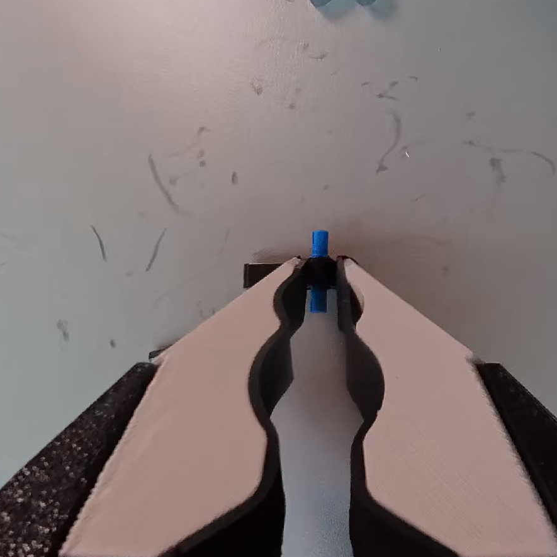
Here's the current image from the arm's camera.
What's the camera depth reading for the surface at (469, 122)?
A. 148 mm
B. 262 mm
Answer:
A
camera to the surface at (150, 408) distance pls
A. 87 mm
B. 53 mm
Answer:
A
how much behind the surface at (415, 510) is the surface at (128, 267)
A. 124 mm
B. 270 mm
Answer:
A
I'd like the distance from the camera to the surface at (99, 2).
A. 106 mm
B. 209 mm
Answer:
B
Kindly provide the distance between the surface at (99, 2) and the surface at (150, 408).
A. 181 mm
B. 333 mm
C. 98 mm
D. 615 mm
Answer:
A
